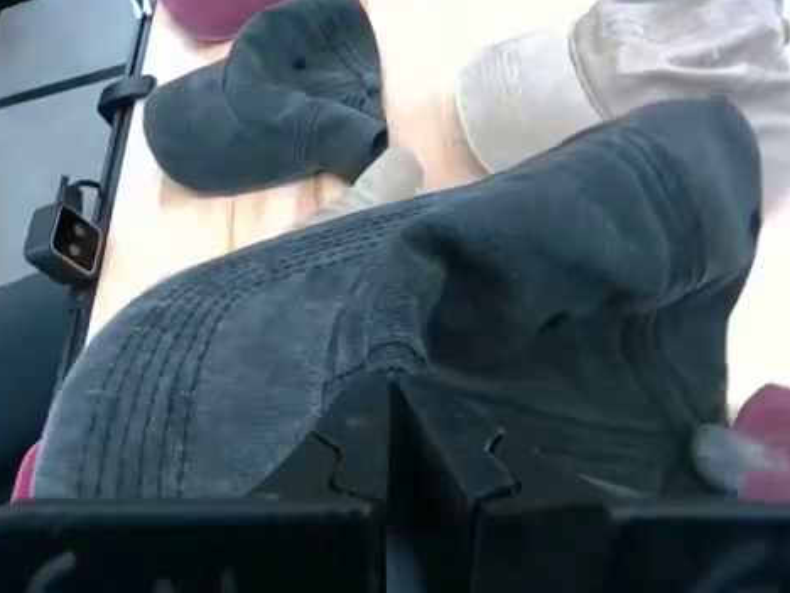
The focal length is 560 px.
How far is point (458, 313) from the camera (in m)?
0.132
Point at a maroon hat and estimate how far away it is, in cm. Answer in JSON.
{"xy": [218, 16], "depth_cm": 51.4}
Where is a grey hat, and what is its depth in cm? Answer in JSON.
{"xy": [267, 119], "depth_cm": 39.6}
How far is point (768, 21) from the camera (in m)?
0.309
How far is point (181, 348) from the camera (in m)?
0.129
